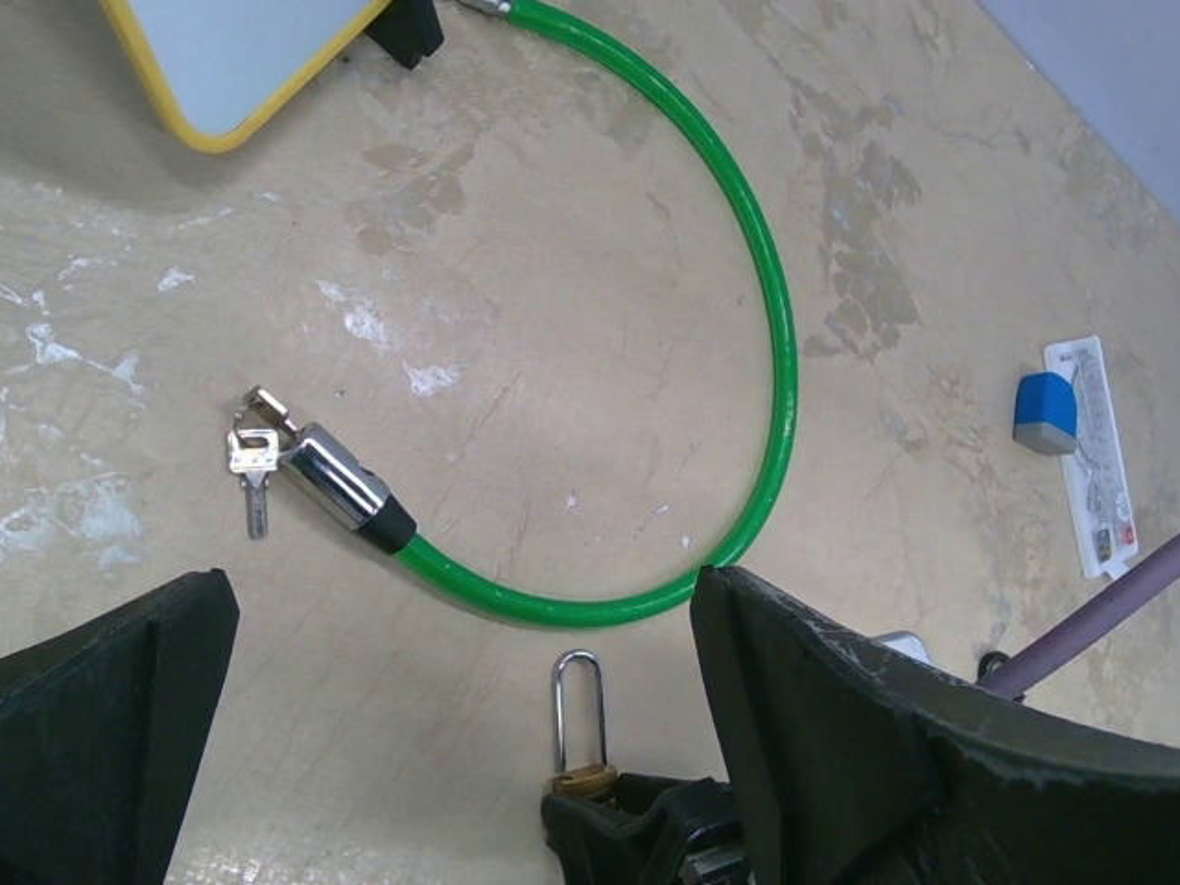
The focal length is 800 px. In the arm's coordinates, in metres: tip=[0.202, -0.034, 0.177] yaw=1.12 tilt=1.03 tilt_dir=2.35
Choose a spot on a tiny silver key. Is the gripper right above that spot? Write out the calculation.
Tiny silver key: pixel (253, 443)
Going straight down, the gripper lands at: (261, 561)
Error right in the picture ≈ -0.005 m
Error up in the picture ≈ 0.044 m
Picture right, in the arm's axes = (cos(yaw), sin(yaw)) = (cos(1.12), sin(1.12)) = (0.436, 0.900)
Picture up, in the arm's axes = (-sin(yaw), cos(yaw)) = (-0.900, 0.436)
Move = error right × picture right + error up × picture up = -0.005 × (0.436, 0.900) + 0.044 × (-0.900, 0.436) = (-0.042, 0.015) m
Target = tip + move = (0.202, -0.034) + (-0.042, 0.015) = (0.160, -0.019) m
Distance to move = √((-0.042)² + 0.015²) = 0.045 m
Lined up (within 0.02 m)? 0.045 ≥ 0.02, so no
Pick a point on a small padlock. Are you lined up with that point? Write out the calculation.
Small padlock: pixel (585, 782)
Going straight down, the gripper lands at: (261, 561)
Error right in the picture ≈ 0.141 m
Error up in the picture ≈ -0.098 m
Picture right, in the arm's axes = (cos(yaw), sin(yaw)) = (cos(1.12), sin(1.12)) = (0.436, 0.900)
Picture up, in the arm's axes = (-sin(yaw), cos(yaw)) = (-0.900, 0.436)
Move = error right × picture right + error up × picture up = 0.141 × (0.436, 0.900) + (-0.098) × (-0.900, 0.436) = (0.150, 0.084) m
Target = tip + move = (0.202, -0.034) + (0.150, 0.084) = (0.352, 0.050) m
Distance to move = √(0.150² + 0.084²) = 0.172 m
Lined up (within 0.02 m)? 0.172 ≥ 0.02, so no
